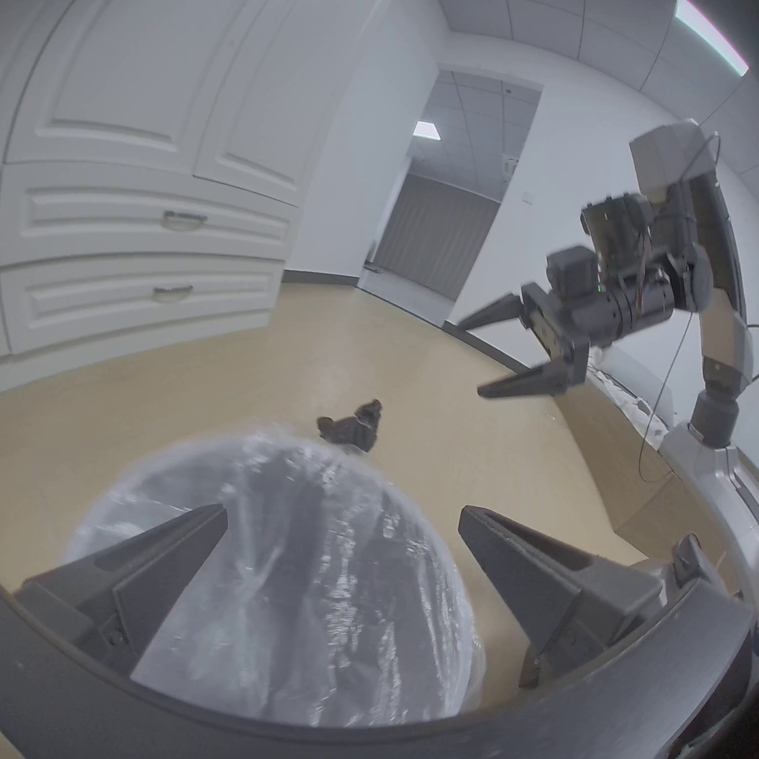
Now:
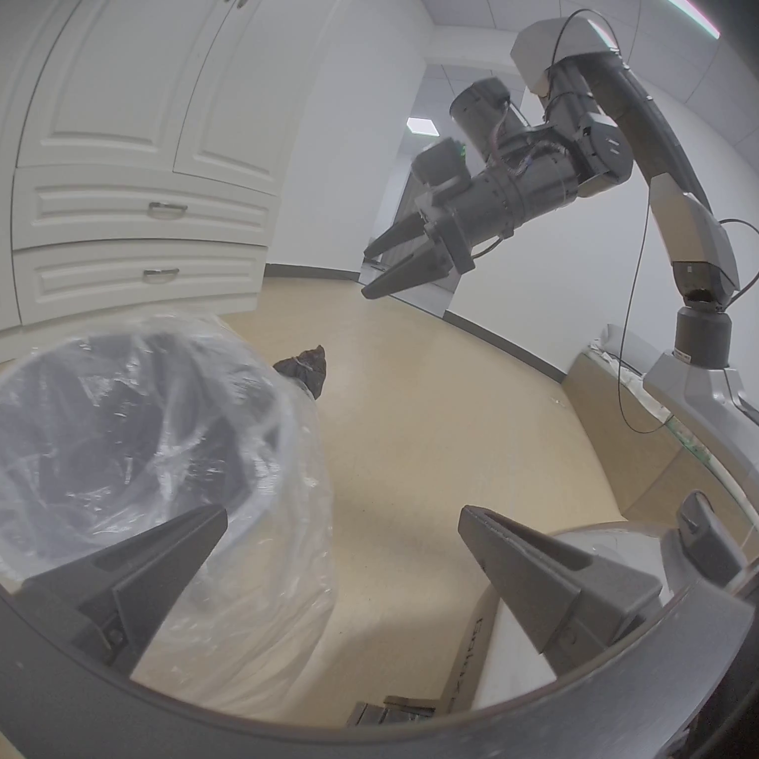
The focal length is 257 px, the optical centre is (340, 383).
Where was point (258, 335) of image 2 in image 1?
[277, 360]
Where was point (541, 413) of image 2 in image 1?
[542, 434]
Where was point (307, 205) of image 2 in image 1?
[313, 209]
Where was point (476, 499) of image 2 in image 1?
hidden
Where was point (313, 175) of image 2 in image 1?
[322, 178]
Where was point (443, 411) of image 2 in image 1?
[462, 441]
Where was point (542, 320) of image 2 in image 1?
hidden
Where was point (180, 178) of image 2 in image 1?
[199, 183]
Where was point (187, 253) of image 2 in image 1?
[202, 269]
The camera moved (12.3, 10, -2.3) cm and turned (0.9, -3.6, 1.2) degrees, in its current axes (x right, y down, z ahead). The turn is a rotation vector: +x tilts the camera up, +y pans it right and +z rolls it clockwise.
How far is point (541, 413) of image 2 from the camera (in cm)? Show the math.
Match in image 1: (542, 434)
Lens distortion: too large to triangulate
Depth by eye ≈ 98.0 cm
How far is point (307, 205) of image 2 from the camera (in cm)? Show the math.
Match in image 1: (313, 209)
Lens distortion: too large to triangulate
Depth by eye ≈ 152.8 cm
